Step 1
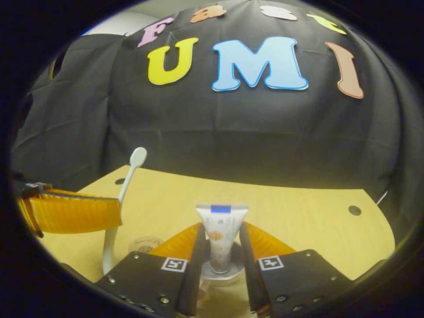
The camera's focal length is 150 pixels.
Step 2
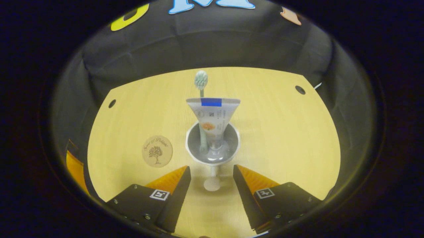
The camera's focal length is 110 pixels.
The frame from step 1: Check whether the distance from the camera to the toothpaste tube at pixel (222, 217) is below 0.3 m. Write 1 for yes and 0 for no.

1

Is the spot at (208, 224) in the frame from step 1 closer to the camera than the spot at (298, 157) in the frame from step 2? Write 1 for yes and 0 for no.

1

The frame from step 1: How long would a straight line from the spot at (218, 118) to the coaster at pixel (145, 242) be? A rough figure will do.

~0.50 m

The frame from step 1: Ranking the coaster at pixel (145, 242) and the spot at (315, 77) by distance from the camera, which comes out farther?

the spot at (315, 77)

